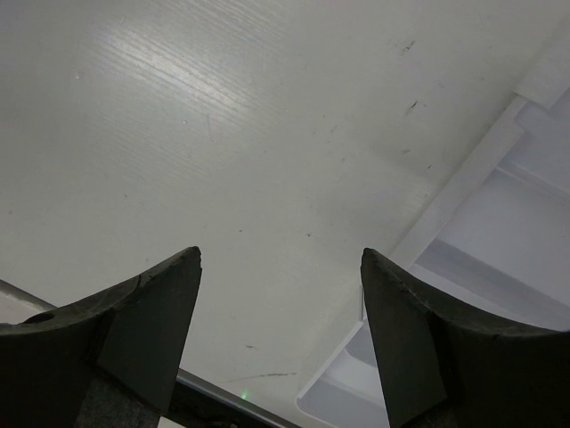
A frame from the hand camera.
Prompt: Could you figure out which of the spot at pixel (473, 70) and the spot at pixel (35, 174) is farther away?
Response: The spot at pixel (35, 174)

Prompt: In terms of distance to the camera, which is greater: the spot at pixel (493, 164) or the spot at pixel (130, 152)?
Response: The spot at pixel (130, 152)

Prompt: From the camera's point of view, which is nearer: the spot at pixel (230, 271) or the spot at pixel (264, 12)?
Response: The spot at pixel (264, 12)

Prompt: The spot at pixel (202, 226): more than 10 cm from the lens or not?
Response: Yes

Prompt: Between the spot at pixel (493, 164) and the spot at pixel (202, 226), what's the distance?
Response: 22.1 cm

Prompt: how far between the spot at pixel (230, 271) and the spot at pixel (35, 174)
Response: 19.5 cm

